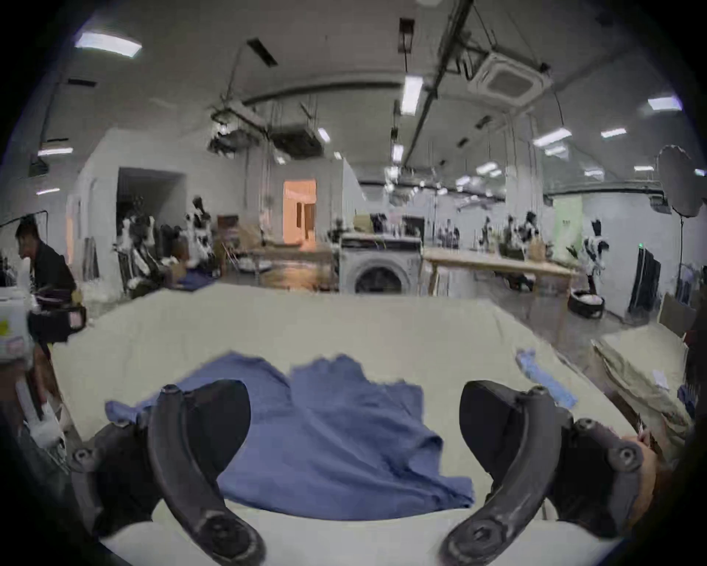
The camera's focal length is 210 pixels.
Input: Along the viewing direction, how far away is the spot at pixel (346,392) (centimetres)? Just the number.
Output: 40.2
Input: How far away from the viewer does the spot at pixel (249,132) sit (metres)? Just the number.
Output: 4.518
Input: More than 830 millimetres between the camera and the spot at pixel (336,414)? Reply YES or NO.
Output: NO
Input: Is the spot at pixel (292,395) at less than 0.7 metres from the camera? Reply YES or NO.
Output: YES
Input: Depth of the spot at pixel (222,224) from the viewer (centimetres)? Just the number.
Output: 459.0
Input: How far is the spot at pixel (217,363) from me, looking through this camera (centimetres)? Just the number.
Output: 43.7
